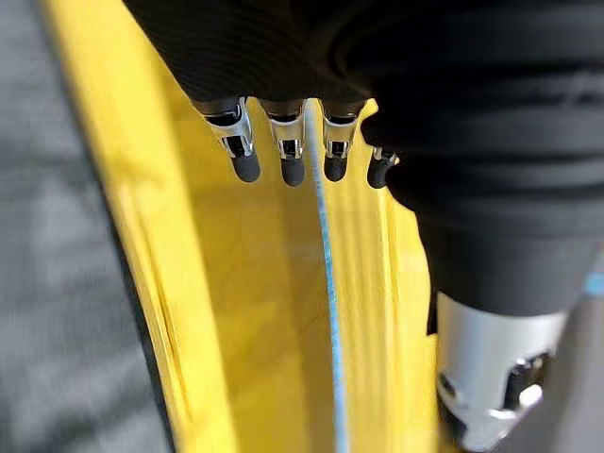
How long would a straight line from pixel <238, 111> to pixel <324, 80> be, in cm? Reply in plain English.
About 4.9 centimeters.
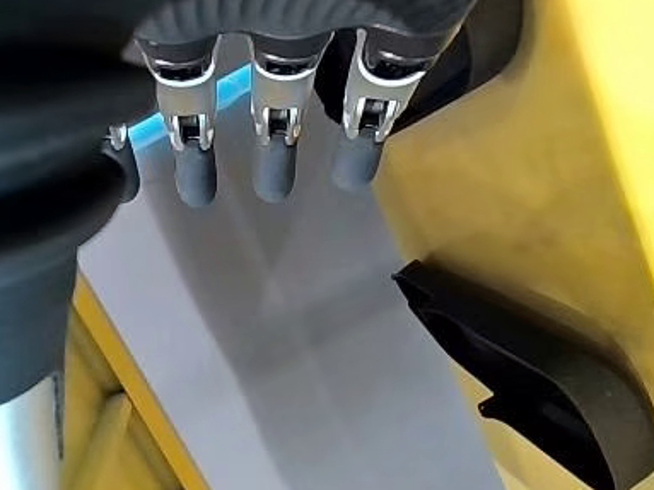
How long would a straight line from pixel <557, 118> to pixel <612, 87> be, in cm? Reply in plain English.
About 4.0 centimeters.
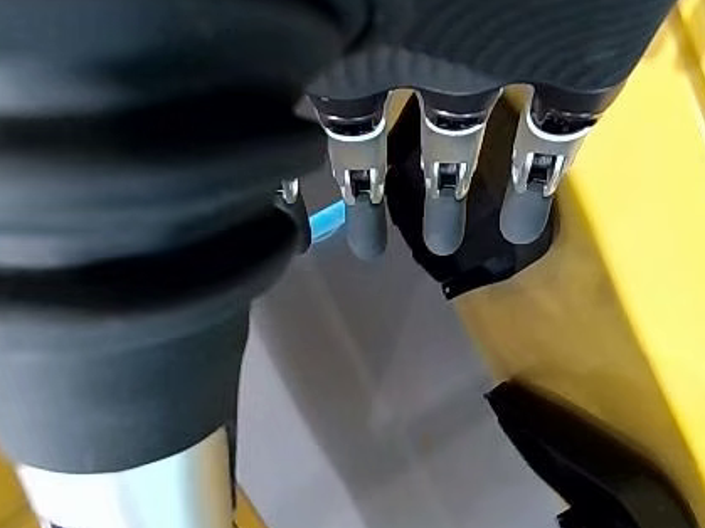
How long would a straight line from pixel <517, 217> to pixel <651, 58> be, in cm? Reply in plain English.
About 9.9 centimeters.
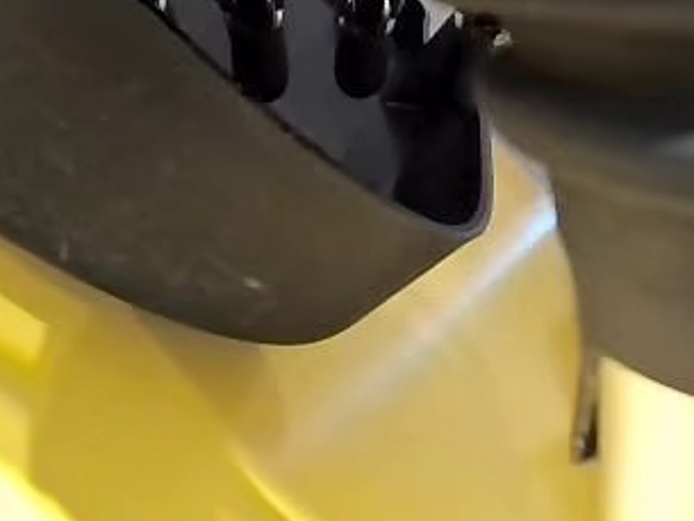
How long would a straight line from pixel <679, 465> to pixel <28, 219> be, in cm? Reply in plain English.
About 9.1 centimeters.
